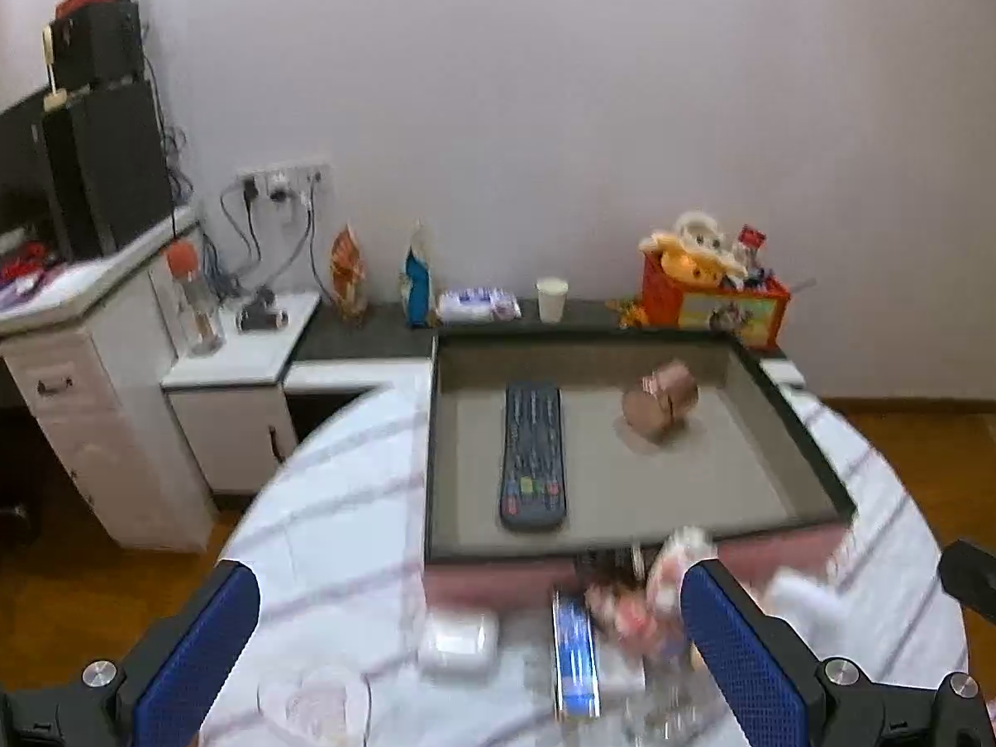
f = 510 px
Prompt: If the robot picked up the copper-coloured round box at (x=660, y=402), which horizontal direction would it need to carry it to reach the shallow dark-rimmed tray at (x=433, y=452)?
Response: left

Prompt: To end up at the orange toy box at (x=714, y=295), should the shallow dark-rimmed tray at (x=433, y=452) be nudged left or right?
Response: right

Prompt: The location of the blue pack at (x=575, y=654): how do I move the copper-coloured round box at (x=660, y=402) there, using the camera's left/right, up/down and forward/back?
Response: left: 95 mm / down: 131 mm / back: 140 mm

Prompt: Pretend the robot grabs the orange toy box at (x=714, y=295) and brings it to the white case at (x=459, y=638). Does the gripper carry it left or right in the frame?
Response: left

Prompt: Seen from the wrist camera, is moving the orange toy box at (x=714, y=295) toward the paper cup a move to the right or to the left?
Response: left

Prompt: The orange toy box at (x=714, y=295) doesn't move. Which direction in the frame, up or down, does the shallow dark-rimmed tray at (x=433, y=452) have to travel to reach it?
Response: up

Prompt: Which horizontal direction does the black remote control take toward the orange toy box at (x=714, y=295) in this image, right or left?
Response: right

